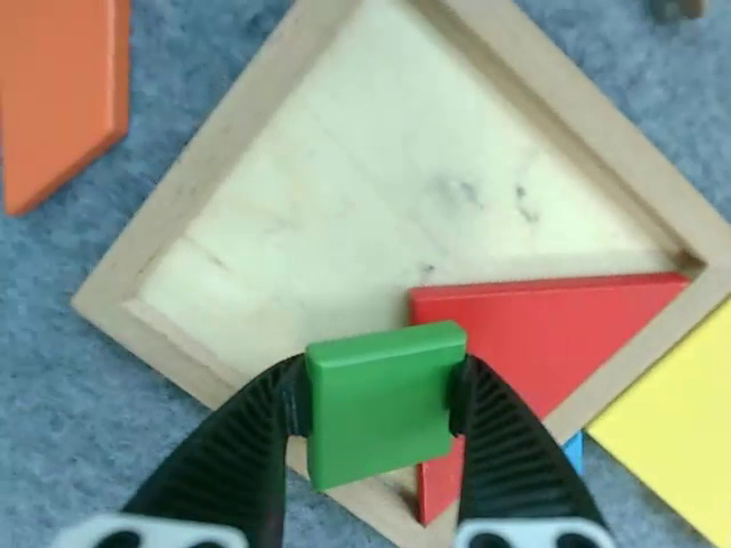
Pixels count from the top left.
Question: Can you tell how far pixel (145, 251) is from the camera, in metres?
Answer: 0.119 metres

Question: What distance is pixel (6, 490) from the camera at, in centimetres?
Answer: 14.6 centimetres

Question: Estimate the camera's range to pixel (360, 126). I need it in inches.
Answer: 4.7 inches

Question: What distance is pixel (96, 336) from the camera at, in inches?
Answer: 5.3 inches

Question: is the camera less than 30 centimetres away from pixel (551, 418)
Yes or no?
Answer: Yes

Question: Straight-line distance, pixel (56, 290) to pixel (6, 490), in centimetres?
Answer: 6.5 centimetres

